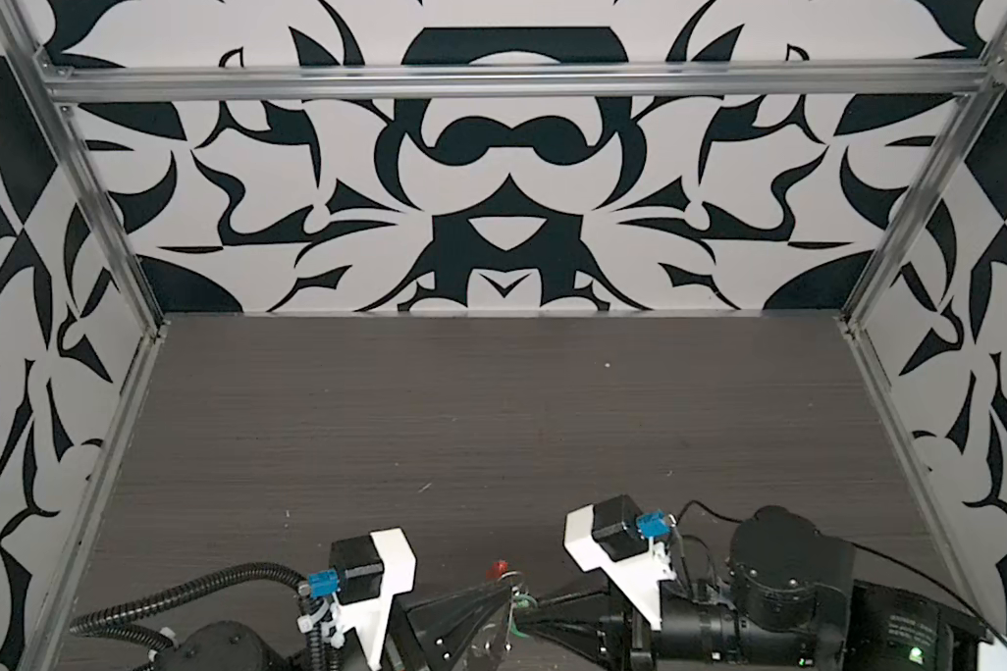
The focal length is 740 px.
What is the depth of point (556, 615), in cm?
53.1
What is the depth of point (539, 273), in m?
1.22
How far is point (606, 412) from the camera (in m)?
1.13
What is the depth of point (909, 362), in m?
1.14
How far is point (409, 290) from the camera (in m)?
1.24
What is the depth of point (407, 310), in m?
1.27
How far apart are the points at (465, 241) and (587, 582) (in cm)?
74.4
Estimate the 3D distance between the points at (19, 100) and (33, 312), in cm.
26.8
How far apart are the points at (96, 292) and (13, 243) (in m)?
0.20
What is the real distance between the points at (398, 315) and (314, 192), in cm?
26.0
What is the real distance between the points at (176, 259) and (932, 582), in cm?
110.6
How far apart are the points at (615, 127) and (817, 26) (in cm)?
26.6
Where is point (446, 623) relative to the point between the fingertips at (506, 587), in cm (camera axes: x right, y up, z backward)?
-4.3, -1.7, 3.1
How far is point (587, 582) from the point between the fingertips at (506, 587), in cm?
5.8
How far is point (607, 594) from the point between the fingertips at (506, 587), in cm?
7.1
